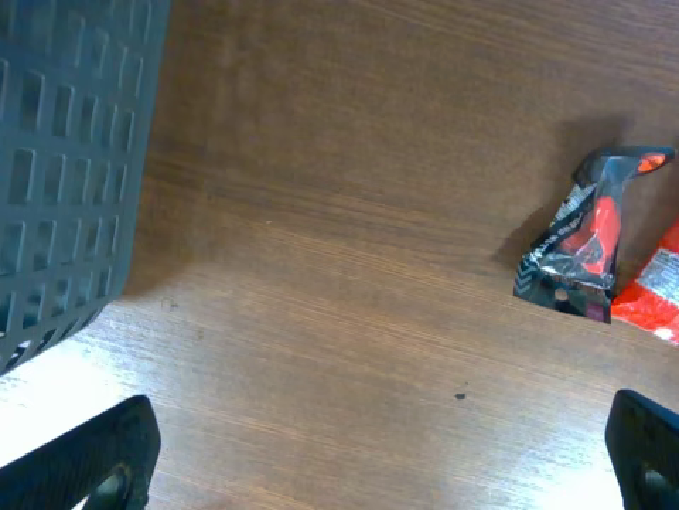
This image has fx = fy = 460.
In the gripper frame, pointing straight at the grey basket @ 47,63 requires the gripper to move up.
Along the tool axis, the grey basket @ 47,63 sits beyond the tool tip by 17 centimeters.
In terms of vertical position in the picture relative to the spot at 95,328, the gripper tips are further down.
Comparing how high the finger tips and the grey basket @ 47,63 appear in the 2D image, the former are lower.
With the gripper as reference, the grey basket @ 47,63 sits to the left.
